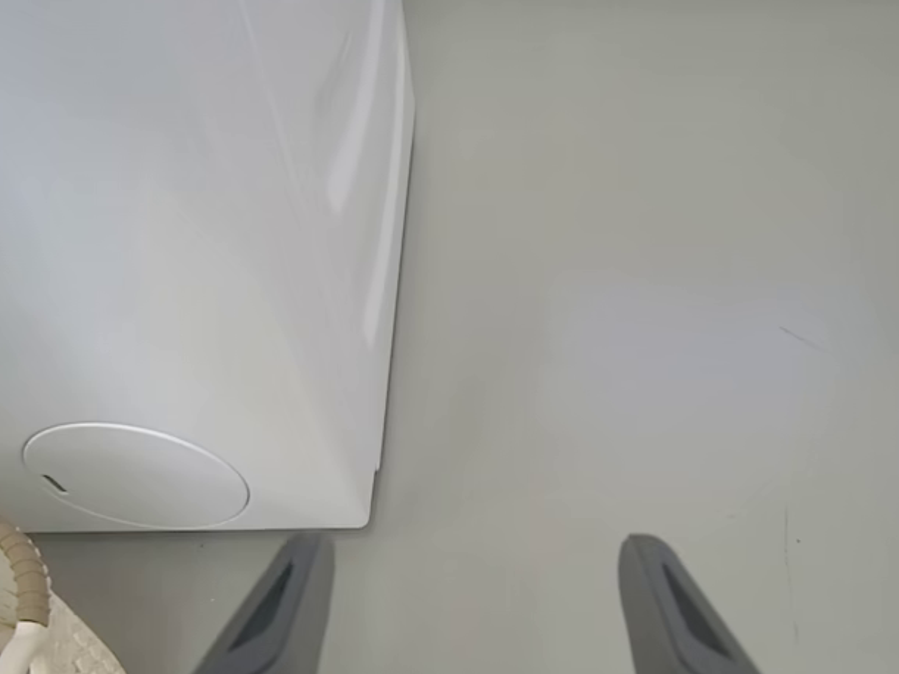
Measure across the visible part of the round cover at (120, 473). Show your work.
True span ≈ 10.5 cm
Edges: (22, 448), (246, 505)
Span in the image = √((246 − 22)² + (505 − 448)²) = 231 px
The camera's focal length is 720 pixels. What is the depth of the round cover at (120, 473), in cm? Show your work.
Depth = focal length × true span / span in the image = 720 × 10.5 / 231 = 32.7 cm
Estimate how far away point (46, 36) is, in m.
0.175
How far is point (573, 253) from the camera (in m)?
0.528
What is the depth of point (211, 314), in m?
0.256
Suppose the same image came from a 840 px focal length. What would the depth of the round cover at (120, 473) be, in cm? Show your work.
Depth = focal length × true span / span in the image = 840 × 10.5 / 231 = 38.2 cm
